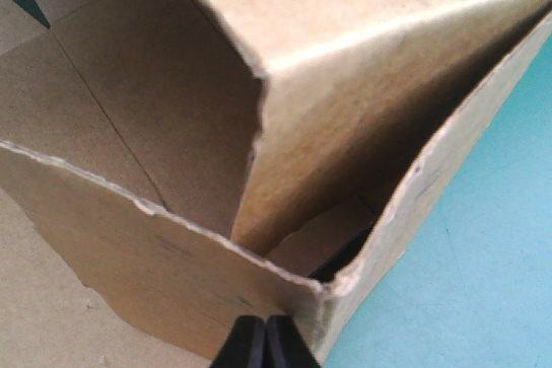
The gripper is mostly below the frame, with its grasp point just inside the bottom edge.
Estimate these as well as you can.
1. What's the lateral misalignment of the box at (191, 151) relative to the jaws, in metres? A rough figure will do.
left 0.04 metres
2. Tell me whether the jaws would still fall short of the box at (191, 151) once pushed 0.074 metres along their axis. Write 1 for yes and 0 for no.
1
